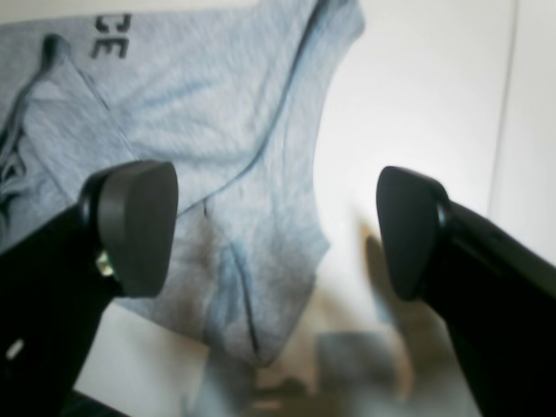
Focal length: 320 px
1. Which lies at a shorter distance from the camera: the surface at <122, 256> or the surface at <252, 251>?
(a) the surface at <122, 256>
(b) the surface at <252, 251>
a
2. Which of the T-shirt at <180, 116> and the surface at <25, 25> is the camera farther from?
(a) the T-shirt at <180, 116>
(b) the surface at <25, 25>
b
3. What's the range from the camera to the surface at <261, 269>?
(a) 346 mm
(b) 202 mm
b
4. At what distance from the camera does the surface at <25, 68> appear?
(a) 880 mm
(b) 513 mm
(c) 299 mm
c
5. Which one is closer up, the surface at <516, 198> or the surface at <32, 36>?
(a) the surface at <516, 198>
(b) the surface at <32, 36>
a
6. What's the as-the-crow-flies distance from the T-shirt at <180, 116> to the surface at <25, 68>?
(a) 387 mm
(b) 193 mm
b
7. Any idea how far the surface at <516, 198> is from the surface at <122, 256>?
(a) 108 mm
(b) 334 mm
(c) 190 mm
c
